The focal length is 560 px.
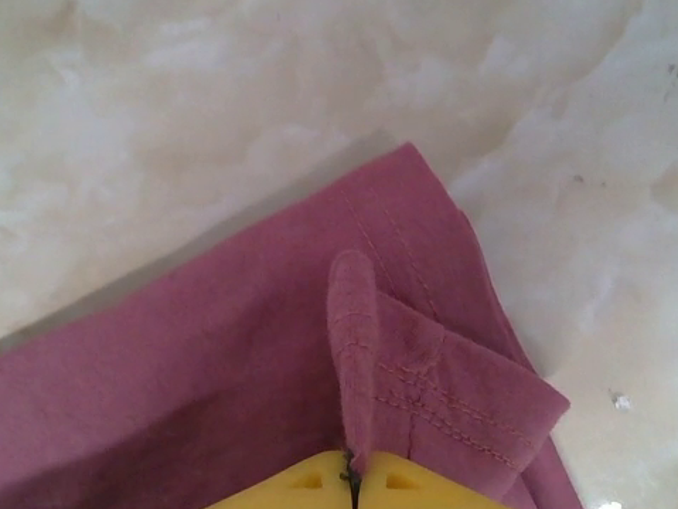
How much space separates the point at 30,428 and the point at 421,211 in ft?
0.39

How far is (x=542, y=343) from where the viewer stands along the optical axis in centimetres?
14.3

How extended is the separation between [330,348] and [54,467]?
0.263 feet

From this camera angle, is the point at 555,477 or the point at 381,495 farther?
the point at 555,477

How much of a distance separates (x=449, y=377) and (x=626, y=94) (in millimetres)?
89

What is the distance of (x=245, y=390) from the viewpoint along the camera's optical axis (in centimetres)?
15.0

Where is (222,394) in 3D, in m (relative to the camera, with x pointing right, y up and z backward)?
(-0.031, -0.038, -0.150)

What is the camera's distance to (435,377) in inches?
5.66

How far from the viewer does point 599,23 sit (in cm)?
14.8

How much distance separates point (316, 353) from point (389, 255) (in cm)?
3.3

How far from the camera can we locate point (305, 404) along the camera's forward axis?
0.490 feet

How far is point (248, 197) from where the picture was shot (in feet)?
0.48

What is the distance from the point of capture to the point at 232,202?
5.78 inches

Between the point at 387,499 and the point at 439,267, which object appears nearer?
the point at 387,499

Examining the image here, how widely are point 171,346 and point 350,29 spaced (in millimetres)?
96

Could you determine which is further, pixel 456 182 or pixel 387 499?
pixel 456 182

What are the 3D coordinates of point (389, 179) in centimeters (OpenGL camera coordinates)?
(1.3, 1.9, -14.6)

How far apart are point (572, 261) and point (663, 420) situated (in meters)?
0.05

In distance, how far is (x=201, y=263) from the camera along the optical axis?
5.72 inches

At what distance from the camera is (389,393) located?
0.475 feet

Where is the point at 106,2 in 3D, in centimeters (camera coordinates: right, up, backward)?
(-6.2, 6.7, -15.0)
